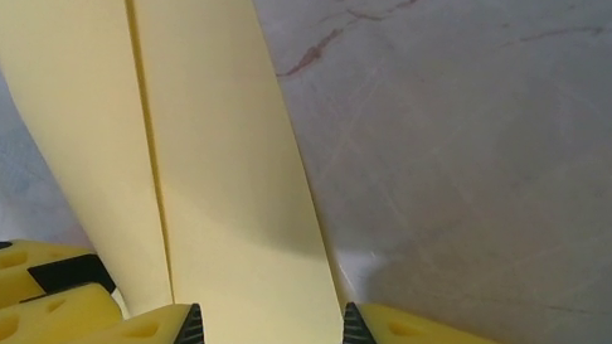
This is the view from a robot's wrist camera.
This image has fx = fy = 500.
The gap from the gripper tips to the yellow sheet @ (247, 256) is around 2.1 centimeters.
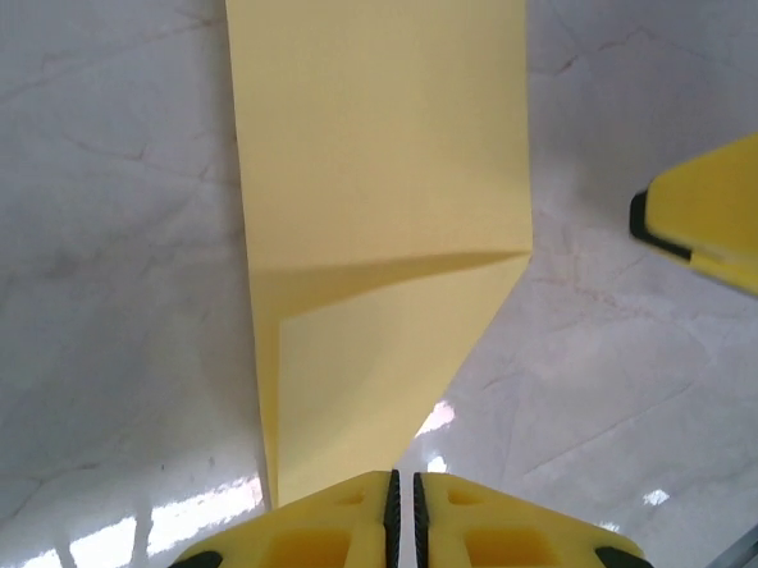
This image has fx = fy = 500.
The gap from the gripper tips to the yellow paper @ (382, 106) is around 11.3 centimeters.
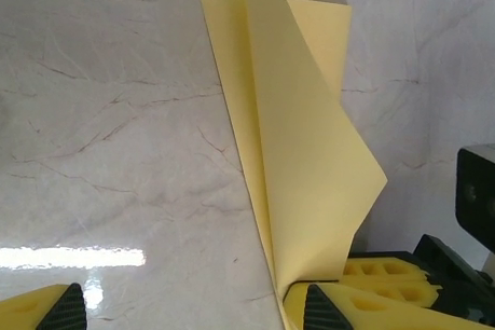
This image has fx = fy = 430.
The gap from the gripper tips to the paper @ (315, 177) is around 9.3 centimeters.
